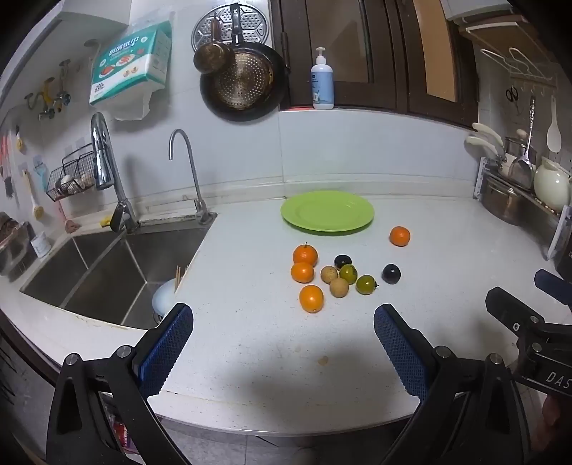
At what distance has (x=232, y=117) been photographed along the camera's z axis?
1.609 ft

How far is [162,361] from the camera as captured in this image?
69 mm

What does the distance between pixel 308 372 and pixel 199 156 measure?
1.925 ft

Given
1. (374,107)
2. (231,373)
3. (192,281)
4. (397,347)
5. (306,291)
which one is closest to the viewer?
(397,347)

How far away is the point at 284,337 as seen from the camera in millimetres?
250

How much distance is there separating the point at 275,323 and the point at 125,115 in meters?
0.66

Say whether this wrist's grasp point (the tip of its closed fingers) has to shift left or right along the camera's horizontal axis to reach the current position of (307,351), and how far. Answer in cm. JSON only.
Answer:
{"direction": "right", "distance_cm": 2.8}

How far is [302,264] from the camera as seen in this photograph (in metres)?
0.32

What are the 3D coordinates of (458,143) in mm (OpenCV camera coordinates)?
(578, -326, 499)

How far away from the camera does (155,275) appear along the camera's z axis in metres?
0.63

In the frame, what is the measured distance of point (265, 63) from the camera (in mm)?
389

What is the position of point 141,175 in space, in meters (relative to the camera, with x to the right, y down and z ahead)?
(-0.462, -0.218, 0.580)

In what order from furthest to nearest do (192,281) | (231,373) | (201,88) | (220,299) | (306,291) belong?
(201,88), (192,281), (220,299), (306,291), (231,373)

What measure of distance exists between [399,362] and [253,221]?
0.46 m

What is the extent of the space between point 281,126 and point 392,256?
16.43 inches

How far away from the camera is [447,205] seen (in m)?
0.53

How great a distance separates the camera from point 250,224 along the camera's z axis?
19.60 inches

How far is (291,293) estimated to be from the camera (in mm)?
312

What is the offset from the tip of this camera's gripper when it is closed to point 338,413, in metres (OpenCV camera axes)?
(0.054, 0.132, 0.032)

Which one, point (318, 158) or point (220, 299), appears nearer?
point (220, 299)

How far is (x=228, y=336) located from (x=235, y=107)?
49.5cm

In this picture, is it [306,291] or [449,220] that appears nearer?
[306,291]

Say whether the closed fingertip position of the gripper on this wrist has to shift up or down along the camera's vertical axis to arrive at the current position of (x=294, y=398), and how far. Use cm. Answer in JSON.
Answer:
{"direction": "down", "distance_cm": 12.3}

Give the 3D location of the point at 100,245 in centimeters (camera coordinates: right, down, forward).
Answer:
(-57.9, 1.0, 51.7)

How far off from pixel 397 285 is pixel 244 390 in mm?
258

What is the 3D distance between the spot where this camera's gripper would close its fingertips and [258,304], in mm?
177

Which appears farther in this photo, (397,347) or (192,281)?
(192,281)
